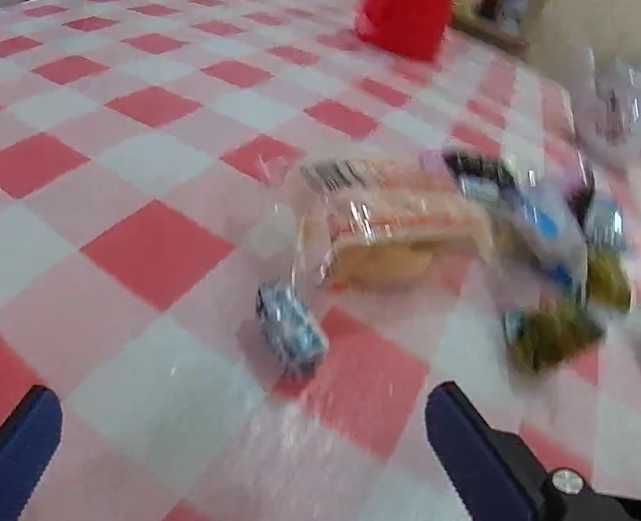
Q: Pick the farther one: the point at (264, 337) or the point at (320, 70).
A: point at (320, 70)
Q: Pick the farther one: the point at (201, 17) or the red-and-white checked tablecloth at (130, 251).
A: point at (201, 17)
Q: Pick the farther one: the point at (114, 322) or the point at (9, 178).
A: point at (9, 178)
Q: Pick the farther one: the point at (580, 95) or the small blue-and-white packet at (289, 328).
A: point at (580, 95)
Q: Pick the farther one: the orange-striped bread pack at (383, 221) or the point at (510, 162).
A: point at (510, 162)
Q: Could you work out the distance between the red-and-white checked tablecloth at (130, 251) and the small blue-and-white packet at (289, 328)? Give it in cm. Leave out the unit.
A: 9.0
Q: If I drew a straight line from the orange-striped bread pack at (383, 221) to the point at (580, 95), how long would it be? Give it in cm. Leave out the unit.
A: 57.7
